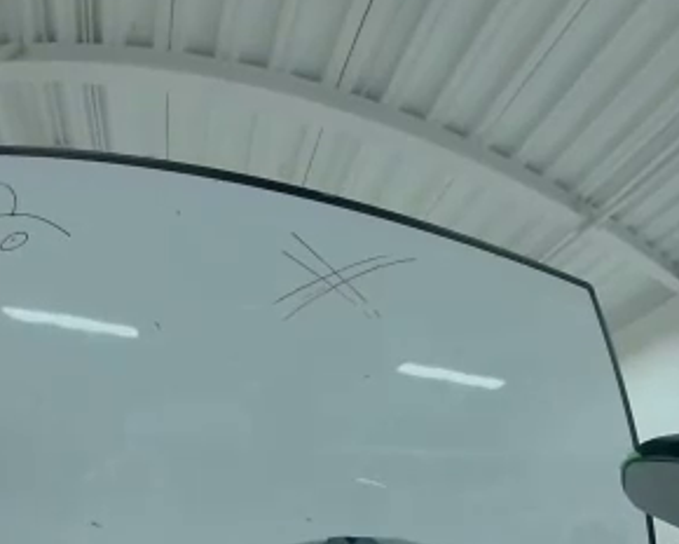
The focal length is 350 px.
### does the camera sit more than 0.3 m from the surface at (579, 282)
yes

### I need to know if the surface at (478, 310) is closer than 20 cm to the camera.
no

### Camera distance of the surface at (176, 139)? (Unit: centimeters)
Maybe 196.4 cm.

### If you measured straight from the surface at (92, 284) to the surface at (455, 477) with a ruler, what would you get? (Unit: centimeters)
I'd say 48.0 cm.

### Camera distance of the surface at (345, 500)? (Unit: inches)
That's 11.8 in.

